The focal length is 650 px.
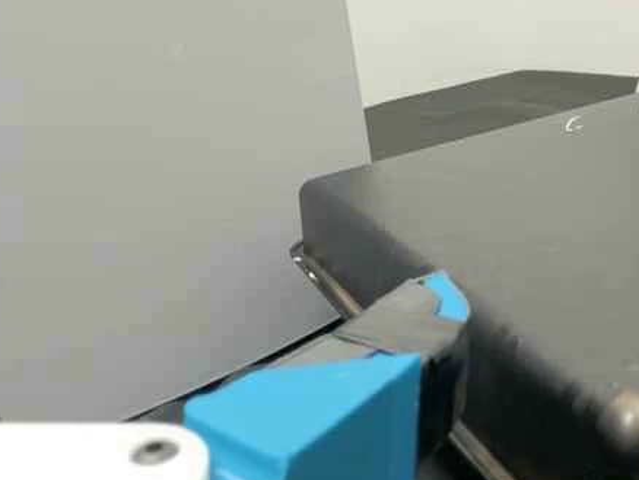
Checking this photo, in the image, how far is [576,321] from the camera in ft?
0.643

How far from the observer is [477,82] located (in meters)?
1.186

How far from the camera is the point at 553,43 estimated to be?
1.136 m

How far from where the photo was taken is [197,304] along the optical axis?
0.407 metres

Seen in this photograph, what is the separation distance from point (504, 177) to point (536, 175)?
0.015 metres

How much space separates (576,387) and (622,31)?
1019 mm

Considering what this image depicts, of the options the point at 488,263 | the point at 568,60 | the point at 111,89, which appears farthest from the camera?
the point at 568,60

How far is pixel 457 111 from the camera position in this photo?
0.992 meters

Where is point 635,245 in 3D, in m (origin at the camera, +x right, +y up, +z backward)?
(0.115, -0.002, -0.235)

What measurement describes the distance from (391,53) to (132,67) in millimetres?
888

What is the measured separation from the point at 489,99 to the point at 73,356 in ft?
2.683

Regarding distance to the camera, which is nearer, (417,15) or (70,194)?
(70,194)

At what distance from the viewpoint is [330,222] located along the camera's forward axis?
343 mm

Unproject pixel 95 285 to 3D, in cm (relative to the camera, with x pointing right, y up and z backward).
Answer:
(-12.7, -2.5, -37.9)

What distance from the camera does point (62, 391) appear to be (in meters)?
0.387

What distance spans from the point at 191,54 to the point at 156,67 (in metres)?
0.021

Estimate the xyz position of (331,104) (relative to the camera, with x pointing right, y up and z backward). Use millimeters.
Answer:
(8, 86, -410)

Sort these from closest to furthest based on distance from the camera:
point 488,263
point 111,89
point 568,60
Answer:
point 488,263 < point 111,89 < point 568,60

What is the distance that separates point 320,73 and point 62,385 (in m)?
0.238

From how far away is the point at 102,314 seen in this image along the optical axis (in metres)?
0.385

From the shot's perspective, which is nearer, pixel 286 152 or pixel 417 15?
pixel 286 152

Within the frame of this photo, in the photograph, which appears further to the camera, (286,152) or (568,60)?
(568,60)

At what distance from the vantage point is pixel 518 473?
196 millimetres
